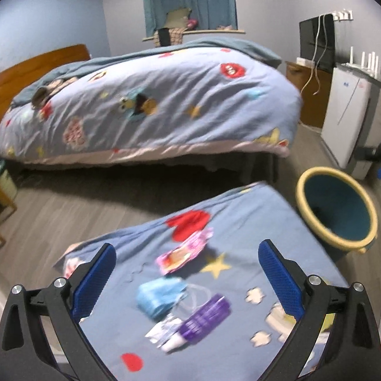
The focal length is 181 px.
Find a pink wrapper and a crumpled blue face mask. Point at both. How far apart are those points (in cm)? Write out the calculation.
Pink wrapper: at (183, 256), depth ≈ 30.1 cm
Crumpled blue face mask: at (160, 296), depth ≈ 24.7 cm
Gap across the image ≈ 6.3 cm
Depth gap = 30.1 − 24.7 = 5.4 cm
Distance = √(gap across the image² + depth gap²) = √(6.3² + 5.4²) = 8.3 cm
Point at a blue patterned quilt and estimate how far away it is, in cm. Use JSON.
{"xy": [159, 102], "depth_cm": 50.9}
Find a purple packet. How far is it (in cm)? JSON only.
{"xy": [206, 318], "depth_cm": 21.7}
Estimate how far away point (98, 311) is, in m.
0.245
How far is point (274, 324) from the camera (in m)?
0.210
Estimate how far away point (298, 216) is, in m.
0.345
